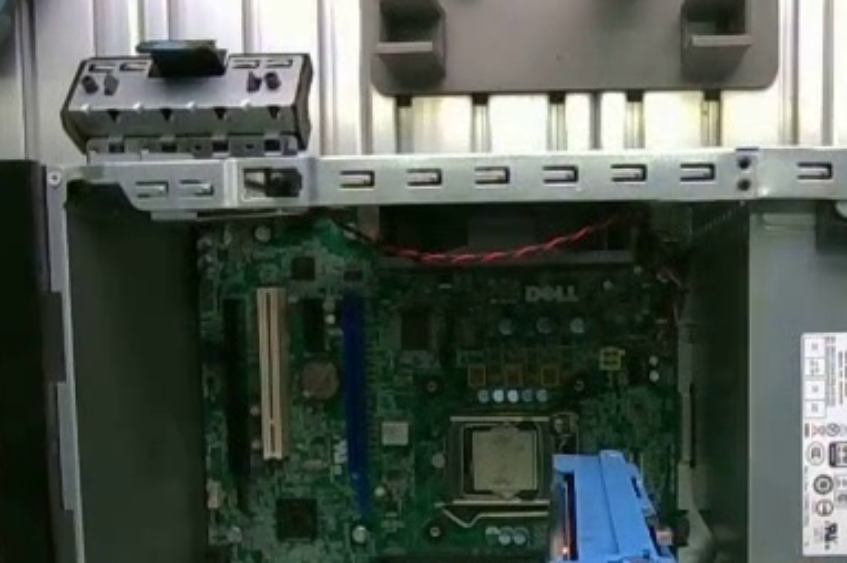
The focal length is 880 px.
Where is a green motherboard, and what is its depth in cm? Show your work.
Location: (391, 400)
Edge pixels: (206, 453), (676, 444)
Size in pixels = √((676 − 206)² + (453 − 444)²) = 470 px
Real size ≈ 24.3 cm
Distance from the camera = focal length × real size ÷ size in pixels = 880 × 24.3 ÷ 470 = 45.5 cm
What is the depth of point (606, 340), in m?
0.44
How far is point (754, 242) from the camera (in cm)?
29.8
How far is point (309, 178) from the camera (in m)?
0.29
